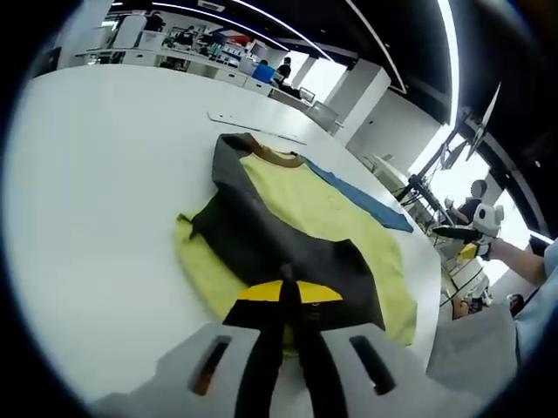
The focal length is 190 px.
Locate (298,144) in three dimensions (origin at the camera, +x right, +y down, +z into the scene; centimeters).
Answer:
(3.1, -16.8, 48.9)

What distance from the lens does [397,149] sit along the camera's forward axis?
13.276 ft

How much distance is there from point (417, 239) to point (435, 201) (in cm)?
37.7

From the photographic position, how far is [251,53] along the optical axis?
3655 mm

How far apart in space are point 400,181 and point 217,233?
7.072 ft

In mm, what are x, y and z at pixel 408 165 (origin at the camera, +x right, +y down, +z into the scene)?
(3101, -1026, 3900)

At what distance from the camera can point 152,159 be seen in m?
0.165

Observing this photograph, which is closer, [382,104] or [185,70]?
[185,70]

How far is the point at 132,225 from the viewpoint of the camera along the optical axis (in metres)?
0.108

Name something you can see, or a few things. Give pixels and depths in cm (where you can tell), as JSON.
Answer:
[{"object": "blue sleeve", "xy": [362, 193]}, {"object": "brown collar", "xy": [272, 158], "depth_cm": 30.4}, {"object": "thin pale strip", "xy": [257, 128], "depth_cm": 41.0}, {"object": "yellow garment", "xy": [305, 205], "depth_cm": 26.0}, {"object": "white table", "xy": [87, 174]}]

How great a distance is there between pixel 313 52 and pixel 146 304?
713.0cm

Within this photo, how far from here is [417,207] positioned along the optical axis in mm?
1734

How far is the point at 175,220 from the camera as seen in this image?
0.137m

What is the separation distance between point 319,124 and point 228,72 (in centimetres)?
164.8

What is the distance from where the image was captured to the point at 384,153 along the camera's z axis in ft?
14.064

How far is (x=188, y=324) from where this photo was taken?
0.283 feet

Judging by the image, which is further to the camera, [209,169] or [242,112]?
[242,112]

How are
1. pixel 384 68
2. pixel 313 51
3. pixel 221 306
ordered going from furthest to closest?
pixel 313 51 → pixel 384 68 → pixel 221 306
